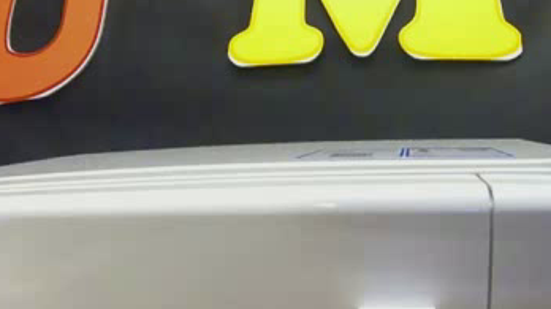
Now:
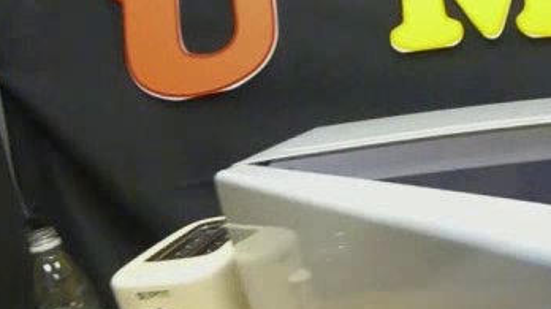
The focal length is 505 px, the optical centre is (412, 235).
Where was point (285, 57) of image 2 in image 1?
[108, 62]
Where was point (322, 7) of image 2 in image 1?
[162, 3]
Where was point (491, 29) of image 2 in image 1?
[362, 44]
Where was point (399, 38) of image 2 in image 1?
[239, 48]
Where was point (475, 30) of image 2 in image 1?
[341, 44]
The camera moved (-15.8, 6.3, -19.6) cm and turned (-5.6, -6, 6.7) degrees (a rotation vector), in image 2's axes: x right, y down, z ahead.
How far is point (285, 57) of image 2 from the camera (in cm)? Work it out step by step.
Same point in image 1: (108, 62)
Lens distortion: too large to triangulate
Depth ≈ 72.1 cm
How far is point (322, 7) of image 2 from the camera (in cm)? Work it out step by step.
Same point in image 1: (162, 3)
Lens distortion: too large to triangulate
Depth ≈ 70.4 cm
